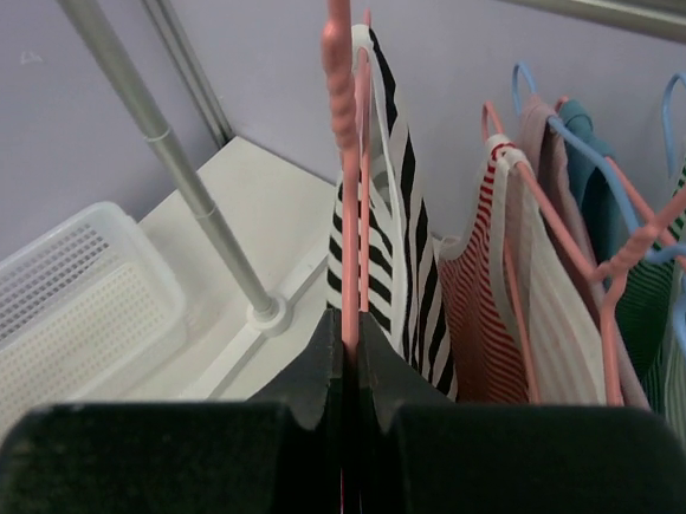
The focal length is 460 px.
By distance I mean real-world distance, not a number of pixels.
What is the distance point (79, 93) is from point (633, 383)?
73.8 centimetres

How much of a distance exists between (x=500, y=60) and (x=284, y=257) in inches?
16.51

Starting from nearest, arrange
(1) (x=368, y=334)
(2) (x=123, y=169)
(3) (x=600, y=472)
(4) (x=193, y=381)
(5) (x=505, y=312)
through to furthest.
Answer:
(3) (x=600, y=472) < (1) (x=368, y=334) < (5) (x=505, y=312) < (4) (x=193, y=381) < (2) (x=123, y=169)

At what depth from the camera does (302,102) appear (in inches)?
25.32

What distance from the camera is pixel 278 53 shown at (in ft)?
1.95

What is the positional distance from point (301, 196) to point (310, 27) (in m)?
0.29

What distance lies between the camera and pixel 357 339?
114 millimetres

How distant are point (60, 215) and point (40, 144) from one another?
0.12m

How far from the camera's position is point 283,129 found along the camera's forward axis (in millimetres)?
740

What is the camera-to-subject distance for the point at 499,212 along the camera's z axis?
26.9 centimetres

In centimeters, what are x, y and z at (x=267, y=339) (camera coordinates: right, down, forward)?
(-10.2, 11.3, 63.2)

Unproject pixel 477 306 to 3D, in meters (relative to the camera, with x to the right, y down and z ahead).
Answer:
(0.102, 0.038, 0.351)

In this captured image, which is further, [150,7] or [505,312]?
[150,7]

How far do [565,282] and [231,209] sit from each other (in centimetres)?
62.3

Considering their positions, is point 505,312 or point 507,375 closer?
point 505,312

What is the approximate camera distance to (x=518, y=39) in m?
0.36

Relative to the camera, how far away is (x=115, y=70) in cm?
30.2

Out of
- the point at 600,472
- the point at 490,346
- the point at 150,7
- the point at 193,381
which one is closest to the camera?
the point at 600,472

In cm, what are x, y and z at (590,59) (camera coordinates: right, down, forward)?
(18.5, -14.7, 33.8)

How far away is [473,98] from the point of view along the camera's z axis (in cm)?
44.0

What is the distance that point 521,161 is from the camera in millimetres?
239

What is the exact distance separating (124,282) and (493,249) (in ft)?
2.00
